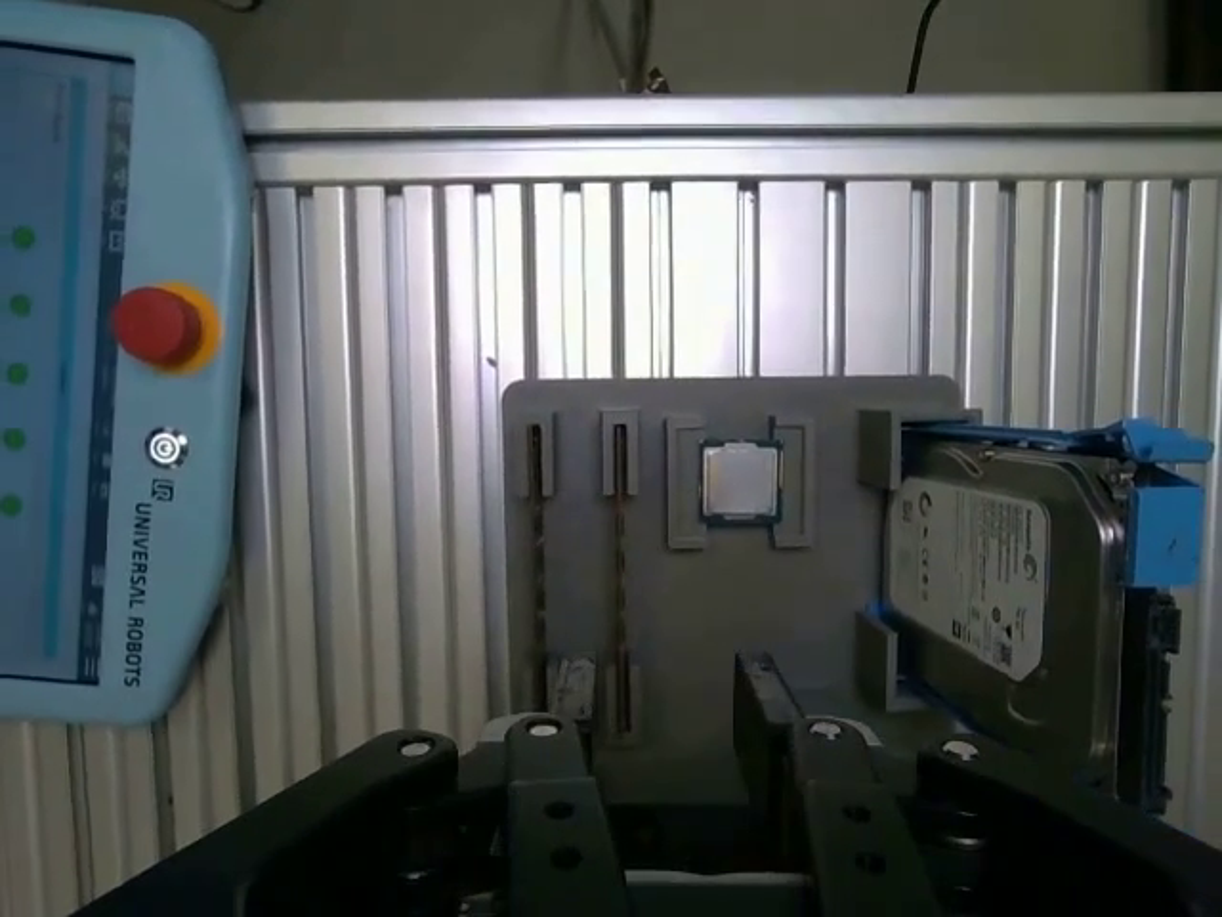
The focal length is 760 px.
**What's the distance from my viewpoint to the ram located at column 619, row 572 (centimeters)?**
33.9 cm.

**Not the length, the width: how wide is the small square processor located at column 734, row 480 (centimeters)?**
3.4 cm.

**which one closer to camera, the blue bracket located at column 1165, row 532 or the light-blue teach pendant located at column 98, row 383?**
The blue bracket.

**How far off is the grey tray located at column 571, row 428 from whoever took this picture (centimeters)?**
33.6 cm.

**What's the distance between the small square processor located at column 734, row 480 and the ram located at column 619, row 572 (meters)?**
0.065 m.

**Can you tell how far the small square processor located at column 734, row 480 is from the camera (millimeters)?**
330 mm.

